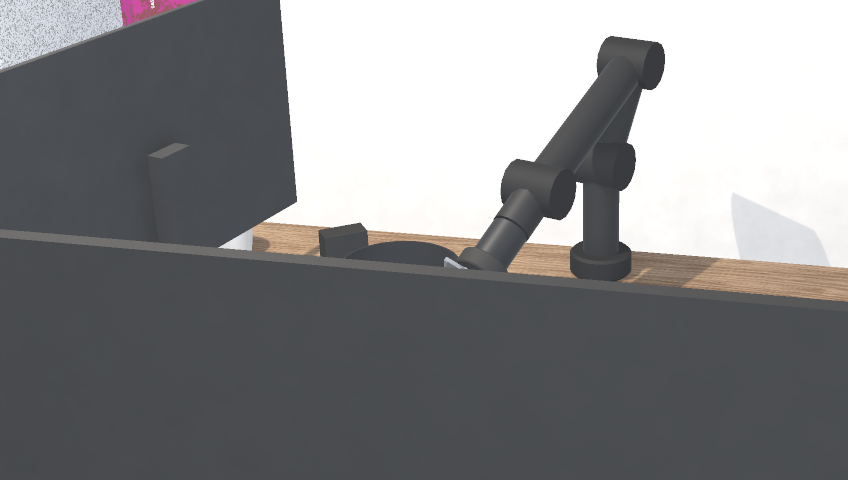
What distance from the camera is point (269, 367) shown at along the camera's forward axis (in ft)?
4.622

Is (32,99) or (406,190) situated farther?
(406,190)

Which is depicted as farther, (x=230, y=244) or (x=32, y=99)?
(x=230, y=244)

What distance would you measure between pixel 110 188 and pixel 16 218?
0.513 ft

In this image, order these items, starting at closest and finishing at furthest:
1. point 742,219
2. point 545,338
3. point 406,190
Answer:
point 545,338
point 742,219
point 406,190

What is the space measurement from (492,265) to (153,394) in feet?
1.591

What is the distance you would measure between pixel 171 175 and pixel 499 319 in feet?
2.152

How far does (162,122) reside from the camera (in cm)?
181.2

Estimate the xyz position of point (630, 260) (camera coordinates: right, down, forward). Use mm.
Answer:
(304, 30, 2049)

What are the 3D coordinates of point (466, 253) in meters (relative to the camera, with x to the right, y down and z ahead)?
(0.054, 0.017, 1.764)

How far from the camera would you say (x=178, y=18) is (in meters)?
1.805

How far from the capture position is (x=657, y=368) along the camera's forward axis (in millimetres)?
1281

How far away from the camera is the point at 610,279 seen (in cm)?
203.2

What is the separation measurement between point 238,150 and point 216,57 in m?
0.145

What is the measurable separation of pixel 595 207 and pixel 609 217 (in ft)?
0.085

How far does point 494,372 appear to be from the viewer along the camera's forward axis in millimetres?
1334

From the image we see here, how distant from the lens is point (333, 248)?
201.0cm

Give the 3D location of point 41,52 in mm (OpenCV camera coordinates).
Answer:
(-878, -431, 3194)

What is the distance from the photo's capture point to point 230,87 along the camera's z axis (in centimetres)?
192.1

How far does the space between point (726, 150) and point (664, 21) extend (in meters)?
0.236

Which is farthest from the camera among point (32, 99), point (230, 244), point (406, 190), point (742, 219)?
point (406, 190)

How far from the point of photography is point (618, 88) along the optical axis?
1947mm
